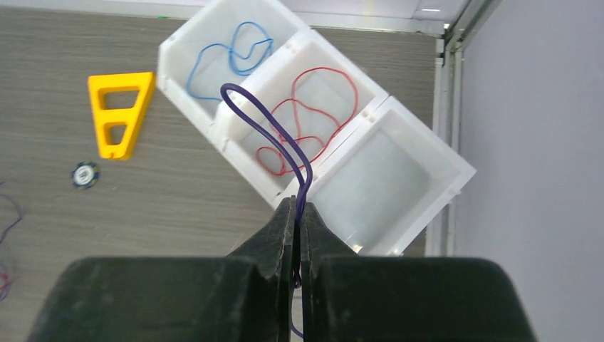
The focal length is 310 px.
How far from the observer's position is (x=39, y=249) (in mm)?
419

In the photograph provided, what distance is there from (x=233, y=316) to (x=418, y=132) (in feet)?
1.079

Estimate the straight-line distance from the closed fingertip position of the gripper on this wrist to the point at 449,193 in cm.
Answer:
22.7

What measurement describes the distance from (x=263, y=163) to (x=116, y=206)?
0.213m

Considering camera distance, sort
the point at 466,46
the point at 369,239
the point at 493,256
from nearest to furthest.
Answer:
1. the point at 493,256
2. the point at 369,239
3. the point at 466,46

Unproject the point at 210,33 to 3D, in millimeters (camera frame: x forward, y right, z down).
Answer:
(399, -121, -180)

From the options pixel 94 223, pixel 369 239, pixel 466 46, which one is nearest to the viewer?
pixel 369 239

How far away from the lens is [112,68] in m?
0.461

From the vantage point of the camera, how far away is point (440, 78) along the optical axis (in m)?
0.436

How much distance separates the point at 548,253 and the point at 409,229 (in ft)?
0.371

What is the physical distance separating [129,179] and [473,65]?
503 mm

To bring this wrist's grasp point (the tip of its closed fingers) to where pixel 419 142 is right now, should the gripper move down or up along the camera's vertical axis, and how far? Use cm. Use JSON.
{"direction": "up", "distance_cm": 5.0}

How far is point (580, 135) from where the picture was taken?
0.735 feet

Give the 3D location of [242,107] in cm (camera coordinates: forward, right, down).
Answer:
(35.3, -7.0, -7.3)

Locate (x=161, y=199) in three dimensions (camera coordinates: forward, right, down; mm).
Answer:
(419, -194, 38)

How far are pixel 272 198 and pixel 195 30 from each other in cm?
22.9

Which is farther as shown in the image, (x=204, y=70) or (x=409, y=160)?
(x=204, y=70)

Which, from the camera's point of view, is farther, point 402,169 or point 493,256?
point 402,169

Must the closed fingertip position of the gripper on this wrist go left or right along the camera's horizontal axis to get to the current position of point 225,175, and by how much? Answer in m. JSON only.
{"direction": "left", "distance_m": 0.103}

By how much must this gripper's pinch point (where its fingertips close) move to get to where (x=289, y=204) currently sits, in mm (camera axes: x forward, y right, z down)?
(-15, -3, -3)

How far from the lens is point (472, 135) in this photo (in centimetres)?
40.8

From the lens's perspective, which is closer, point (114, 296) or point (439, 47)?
point (114, 296)

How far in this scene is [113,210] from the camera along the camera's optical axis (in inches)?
16.57

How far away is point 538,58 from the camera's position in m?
0.283

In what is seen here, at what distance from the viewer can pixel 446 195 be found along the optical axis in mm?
317

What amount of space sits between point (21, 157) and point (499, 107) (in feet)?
2.113

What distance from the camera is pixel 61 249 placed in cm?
41.6
